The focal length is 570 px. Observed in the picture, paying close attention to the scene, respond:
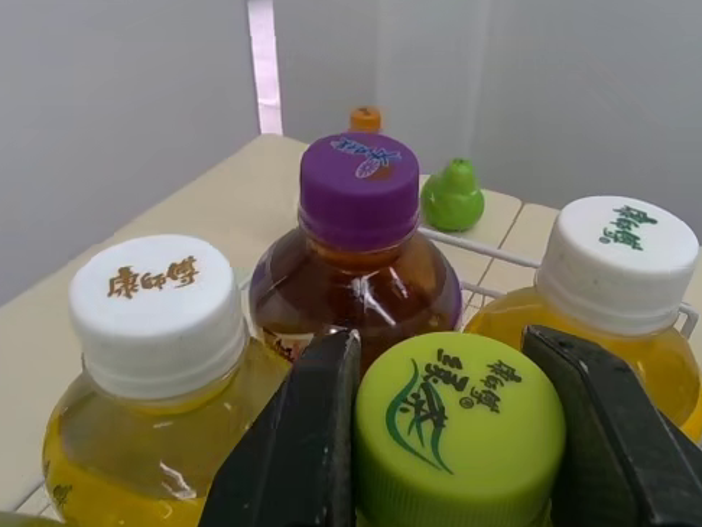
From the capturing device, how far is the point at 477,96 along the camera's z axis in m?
1.13

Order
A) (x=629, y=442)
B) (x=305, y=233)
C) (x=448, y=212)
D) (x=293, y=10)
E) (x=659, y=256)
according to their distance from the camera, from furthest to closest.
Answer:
(x=293, y=10), (x=448, y=212), (x=305, y=233), (x=659, y=256), (x=629, y=442)

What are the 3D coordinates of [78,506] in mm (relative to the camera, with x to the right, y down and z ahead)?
(-55, 49, 117)

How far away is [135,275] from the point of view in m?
0.11

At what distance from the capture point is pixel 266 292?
161mm

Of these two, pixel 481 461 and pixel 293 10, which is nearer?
pixel 481 461

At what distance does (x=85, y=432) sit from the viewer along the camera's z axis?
0.388 feet

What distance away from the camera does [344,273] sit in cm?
14.9

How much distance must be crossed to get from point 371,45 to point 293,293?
78.0cm

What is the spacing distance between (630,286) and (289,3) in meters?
0.90

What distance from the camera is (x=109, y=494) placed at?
11.5 cm

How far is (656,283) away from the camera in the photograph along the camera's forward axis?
3.93 inches

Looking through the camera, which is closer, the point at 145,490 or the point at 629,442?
the point at 629,442

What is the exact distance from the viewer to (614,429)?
0.209 ft

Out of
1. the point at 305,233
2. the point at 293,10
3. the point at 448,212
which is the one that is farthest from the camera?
the point at 293,10

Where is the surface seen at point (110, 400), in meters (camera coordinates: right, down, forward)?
(-0.046, 0.027, 0.112)

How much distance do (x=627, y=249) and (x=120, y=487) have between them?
0.11 metres

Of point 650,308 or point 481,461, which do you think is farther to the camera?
point 650,308

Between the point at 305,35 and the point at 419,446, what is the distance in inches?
36.22

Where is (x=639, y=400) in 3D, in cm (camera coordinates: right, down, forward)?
(3.7, 1.8, 7.0)

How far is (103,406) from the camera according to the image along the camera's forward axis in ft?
0.38

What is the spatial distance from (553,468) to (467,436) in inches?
0.47

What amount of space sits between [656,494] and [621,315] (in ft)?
0.18
